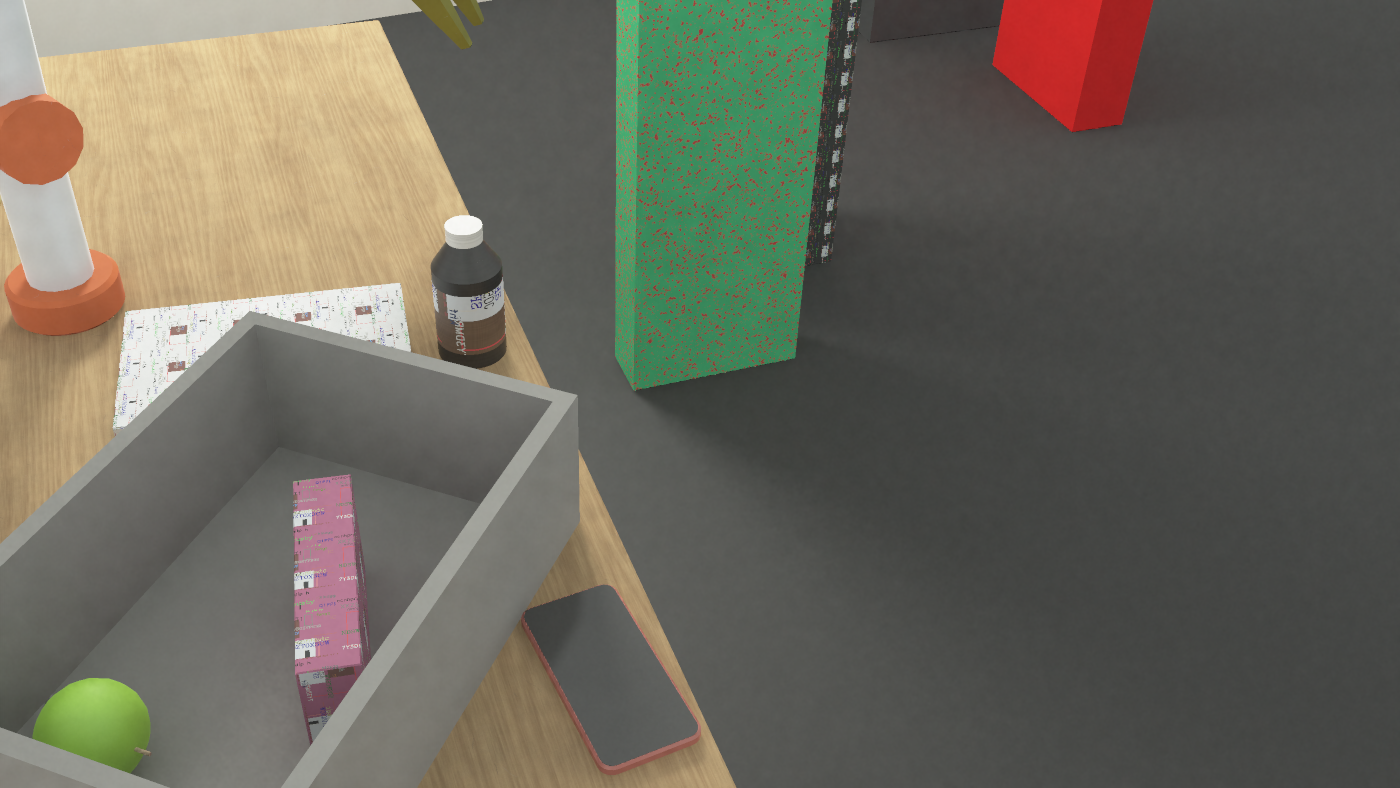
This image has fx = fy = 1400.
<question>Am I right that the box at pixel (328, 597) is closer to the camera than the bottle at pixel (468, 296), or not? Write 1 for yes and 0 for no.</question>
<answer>1</answer>
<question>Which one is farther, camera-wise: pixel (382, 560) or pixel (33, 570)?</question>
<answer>pixel (382, 560)</answer>
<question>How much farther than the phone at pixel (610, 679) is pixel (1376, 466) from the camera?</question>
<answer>approx. 1.37 meters</answer>
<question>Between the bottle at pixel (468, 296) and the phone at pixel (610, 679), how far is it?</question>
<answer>approx. 0.37 meters</answer>
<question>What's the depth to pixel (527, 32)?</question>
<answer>approx. 3.44 meters</answer>
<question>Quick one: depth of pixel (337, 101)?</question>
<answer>approx. 1.54 meters</answer>
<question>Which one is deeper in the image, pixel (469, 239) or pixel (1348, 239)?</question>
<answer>pixel (1348, 239)</answer>
